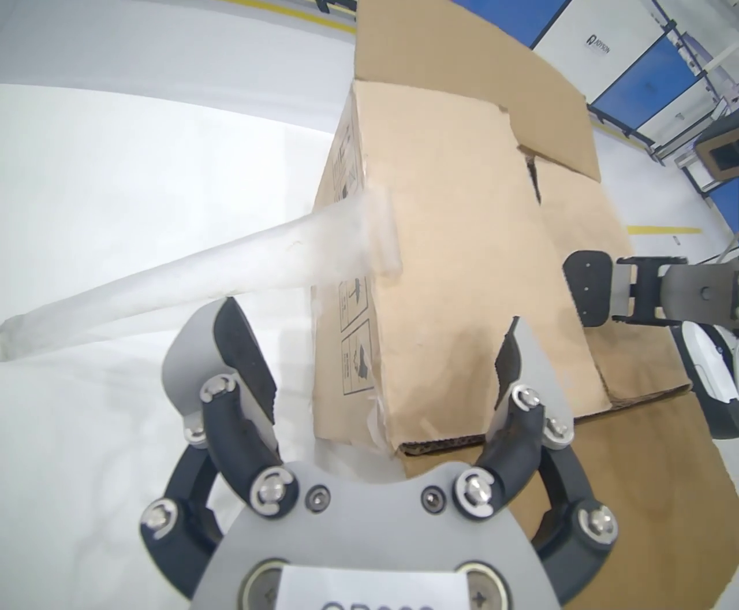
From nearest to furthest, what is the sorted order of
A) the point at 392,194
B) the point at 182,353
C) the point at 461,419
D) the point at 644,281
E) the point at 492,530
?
1. the point at 492,530
2. the point at 182,353
3. the point at 461,419
4. the point at 392,194
5. the point at 644,281

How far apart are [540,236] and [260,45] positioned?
1.823 metres

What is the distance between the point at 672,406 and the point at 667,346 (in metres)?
0.072

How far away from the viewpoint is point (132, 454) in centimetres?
19.4

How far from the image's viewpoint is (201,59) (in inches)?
44.51

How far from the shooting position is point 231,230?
0.924ft

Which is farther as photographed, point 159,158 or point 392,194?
point 159,158

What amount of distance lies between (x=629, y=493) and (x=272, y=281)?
234 millimetres

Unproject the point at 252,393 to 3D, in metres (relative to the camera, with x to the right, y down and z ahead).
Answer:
(-0.039, 0.028, 0.086)

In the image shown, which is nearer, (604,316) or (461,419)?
(461,419)

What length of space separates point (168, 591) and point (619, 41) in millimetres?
3995

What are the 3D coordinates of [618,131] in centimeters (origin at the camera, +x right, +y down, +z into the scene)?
(319.9, -230.5, 337.6)

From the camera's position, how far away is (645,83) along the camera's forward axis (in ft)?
8.614

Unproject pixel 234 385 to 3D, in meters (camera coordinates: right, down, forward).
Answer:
(-0.041, 0.023, 0.079)

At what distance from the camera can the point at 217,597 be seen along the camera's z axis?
48mm

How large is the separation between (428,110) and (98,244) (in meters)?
0.299

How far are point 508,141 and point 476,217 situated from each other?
3.76 inches

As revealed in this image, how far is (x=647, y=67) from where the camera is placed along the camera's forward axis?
2.424 metres

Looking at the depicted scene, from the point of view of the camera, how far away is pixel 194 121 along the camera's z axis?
30.7cm

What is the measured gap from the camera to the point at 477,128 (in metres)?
0.207

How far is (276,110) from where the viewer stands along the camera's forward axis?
1.190 metres

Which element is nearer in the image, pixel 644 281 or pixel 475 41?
pixel 644 281

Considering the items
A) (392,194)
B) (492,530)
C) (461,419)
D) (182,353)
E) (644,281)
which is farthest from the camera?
(644,281)
